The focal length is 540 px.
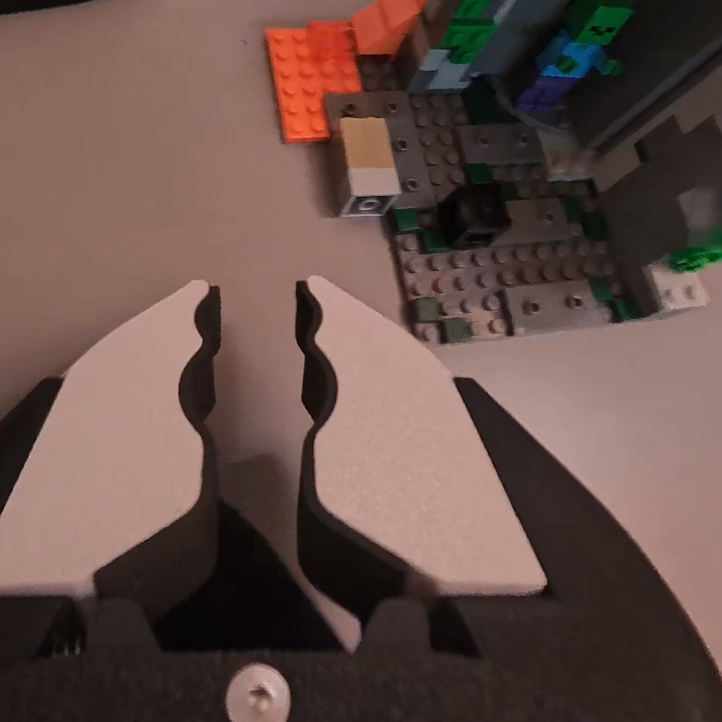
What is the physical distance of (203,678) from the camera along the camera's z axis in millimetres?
51

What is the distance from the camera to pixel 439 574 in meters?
0.069

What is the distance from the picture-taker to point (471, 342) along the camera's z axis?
19.4 cm

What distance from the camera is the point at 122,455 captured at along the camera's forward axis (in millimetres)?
75

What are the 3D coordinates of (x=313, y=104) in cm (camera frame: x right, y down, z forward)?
(-1.9, -9.4, 19.0)

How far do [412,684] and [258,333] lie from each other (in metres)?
0.128

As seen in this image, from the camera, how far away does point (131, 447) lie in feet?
0.251

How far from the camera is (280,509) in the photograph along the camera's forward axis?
0.162 m

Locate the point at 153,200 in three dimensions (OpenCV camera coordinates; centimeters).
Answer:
(-7.1, -5.5, 16.9)

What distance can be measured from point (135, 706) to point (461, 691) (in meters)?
0.030

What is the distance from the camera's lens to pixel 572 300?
19.9 cm

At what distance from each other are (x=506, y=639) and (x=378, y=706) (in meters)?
0.018

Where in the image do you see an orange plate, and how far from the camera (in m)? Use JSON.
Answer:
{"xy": [300, 88], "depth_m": 0.192}

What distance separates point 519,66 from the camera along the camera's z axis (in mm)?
209

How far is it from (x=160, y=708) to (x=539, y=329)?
0.169 meters

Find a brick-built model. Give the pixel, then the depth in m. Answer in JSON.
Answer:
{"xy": [625, 95], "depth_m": 0.194}
